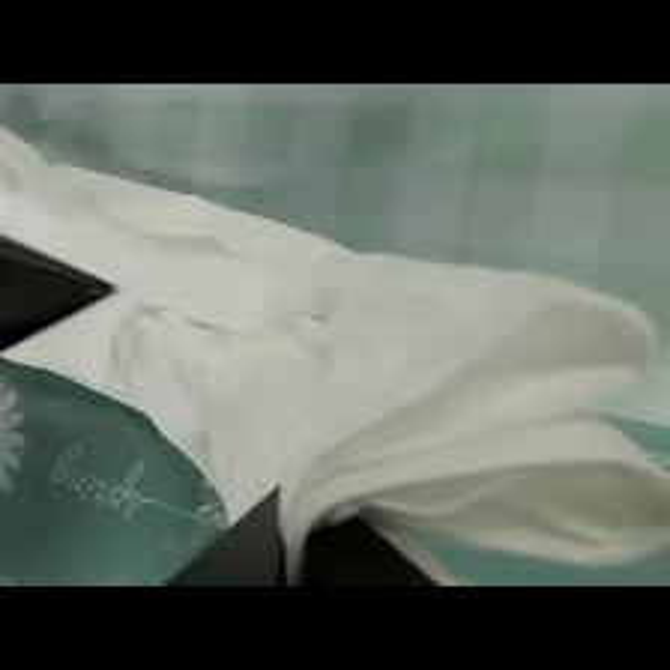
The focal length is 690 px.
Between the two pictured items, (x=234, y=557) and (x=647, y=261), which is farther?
(x=647, y=261)

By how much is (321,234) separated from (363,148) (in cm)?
5.9

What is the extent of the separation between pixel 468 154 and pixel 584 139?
0.202 ft

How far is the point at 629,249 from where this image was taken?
14.12 inches

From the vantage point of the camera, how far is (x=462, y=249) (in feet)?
1.313

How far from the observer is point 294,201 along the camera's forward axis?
0.451m

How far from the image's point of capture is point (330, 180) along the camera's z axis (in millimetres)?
438

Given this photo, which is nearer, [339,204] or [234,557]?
[234,557]

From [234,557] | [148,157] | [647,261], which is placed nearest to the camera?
[234,557]

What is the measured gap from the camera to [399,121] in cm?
41.3

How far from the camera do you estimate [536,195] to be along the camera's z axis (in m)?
0.379

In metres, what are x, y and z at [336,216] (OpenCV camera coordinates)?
(0.029, -0.099, 0.437)

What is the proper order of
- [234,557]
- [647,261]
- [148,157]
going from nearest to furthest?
1. [234,557]
2. [647,261]
3. [148,157]

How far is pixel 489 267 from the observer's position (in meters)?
0.393

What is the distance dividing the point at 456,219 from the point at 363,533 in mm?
286

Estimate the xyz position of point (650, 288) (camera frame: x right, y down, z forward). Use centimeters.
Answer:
(18.6, -4.3, 35.5)

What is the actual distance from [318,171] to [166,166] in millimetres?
125

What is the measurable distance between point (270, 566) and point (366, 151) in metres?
0.340

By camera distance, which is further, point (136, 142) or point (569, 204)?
point (136, 142)

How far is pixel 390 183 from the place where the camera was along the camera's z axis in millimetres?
419

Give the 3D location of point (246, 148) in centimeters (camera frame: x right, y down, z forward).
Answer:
(-3.0, -15.3, 46.6)

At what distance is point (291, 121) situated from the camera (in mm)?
449

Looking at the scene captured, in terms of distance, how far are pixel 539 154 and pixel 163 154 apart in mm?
264
